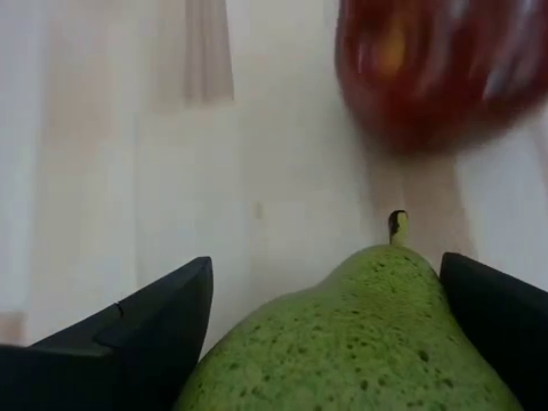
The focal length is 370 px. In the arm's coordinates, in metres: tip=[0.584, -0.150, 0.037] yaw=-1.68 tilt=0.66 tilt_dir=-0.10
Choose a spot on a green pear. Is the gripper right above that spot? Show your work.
Green pear: pixel (355, 331)
Spot straight below the gripper: (316, 286)
Error right in the image ~ 0.002 m
Error up in the image ~ -0.017 m
Image right, in the arm's axes = (cos(yaw), sin(yaw)) = (cos(-1.68), sin(-1.68)) = (-0.109, -0.994)
Image up, in the arm's axes = (-sin(yaw), cos(yaw)) = (0.994, -0.109)
Move = error right * image right + error up * image up = 0.002 * (-0.109, -0.994) + (-0.017) * (0.994, -0.109) = (-0.017, 0.000) m
New position = tip + move = (0.584, -0.150) + (-0.017, 0.000) = (0.567, -0.150) m
Distance to move = sqrt((-0.017)**2 + 0.000**2) = 0.017 m
Lined up (within 0.02 m)? 0.017 < 0.02, so yes
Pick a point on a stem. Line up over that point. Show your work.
Stem: pixel (399, 225)
Spot straight below the gripper: (316, 286)
Error right in the image ~ 0.033 m
Error up in the image ~ 0.024 m
Image right, in the arm's axes = (cos(yaw), sin(yaw)) = (cos(-1.68), sin(-1.68)) = (-0.109, -0.994)
Image up, in the arm's axes = (-sin(yaw), cos(yaw)) = (0.994, -0.109)
Move = error right * image right + error up * image up = 0.033 * (-0.109, -0.994) + 0.024 * (0.994, -0.109) = (0.020, -0.035) m
New position = tip + move = (0.584, -0.150) + (0.020, -0.035) = (0.604, -0.185) m
Distance to move = sqrt(0.020**2 + (-0.035)**2) = 0.040 m
Lined up already (within 0.02 m)? 0.040 >= 0.02, so no
